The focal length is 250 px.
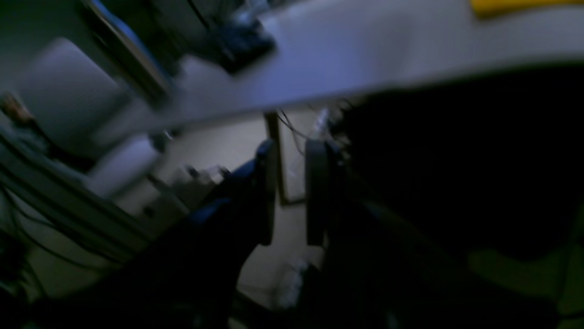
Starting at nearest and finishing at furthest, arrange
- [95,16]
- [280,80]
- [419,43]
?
[419,43], [280,80], [95,16]

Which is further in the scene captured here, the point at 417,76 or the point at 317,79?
the point at 317,79

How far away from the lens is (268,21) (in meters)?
0.717

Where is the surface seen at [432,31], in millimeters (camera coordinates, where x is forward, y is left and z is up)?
(252, -139, 139)

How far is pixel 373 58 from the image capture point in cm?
27.2

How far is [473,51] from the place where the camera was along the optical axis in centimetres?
20.3

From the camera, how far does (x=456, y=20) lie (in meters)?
0.244

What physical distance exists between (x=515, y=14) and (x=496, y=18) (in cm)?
1.4

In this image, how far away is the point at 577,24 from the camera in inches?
6.85

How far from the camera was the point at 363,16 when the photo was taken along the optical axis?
1.260 ft

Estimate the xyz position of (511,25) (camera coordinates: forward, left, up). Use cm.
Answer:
(20.1, -17.7, 11.7)

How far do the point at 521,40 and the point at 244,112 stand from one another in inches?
11.61

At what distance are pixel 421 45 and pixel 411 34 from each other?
3.3cm

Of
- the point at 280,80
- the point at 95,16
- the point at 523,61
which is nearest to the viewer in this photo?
the point at 523,61

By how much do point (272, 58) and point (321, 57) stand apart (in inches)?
5.42

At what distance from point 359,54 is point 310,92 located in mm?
78

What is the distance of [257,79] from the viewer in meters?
0.412

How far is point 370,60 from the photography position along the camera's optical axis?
0.275m

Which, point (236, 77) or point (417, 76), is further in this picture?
point (236, 77)

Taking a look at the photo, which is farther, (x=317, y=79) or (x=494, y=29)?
(x=317, y=79)

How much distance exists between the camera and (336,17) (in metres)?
0.451

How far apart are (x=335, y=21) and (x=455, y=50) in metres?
0.279

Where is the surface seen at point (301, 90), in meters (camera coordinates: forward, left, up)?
(0.304, -0.006, 0.094)
